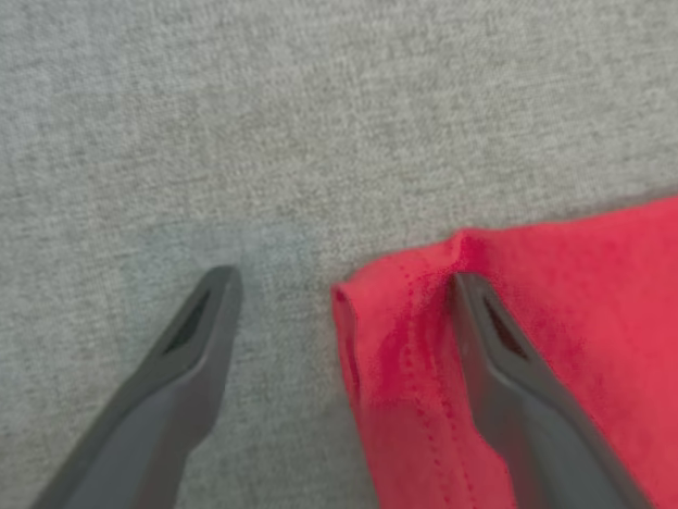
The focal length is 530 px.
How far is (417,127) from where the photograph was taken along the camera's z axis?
0.103 metres

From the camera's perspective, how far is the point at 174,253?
3.87 inches

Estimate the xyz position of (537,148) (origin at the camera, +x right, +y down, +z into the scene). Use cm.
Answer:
(3.9, -2.1, 10.6)

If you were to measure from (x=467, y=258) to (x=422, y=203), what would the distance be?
0.046 ft

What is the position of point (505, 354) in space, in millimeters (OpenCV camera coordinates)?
(26, 16, 84)

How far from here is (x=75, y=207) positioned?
97 millimetres

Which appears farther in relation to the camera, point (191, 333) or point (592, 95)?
point (592, 95)

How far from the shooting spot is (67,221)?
9.7cm

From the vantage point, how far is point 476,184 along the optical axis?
0.104 meters

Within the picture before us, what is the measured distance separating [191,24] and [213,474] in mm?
85

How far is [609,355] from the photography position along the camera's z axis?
107 millimetres

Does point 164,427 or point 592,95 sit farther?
point 592,95

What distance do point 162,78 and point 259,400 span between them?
63 mm

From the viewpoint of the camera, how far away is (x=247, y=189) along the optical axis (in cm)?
10.0

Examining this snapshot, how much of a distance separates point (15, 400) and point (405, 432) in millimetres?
74

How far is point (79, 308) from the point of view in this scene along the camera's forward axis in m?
0.097

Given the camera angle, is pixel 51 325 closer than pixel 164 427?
No

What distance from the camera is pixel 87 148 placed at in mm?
97

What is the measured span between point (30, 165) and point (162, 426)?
0.191ft

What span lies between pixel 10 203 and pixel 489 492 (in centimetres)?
10.7

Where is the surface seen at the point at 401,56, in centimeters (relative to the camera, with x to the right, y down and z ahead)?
(1.2, -3.9, 10.4)
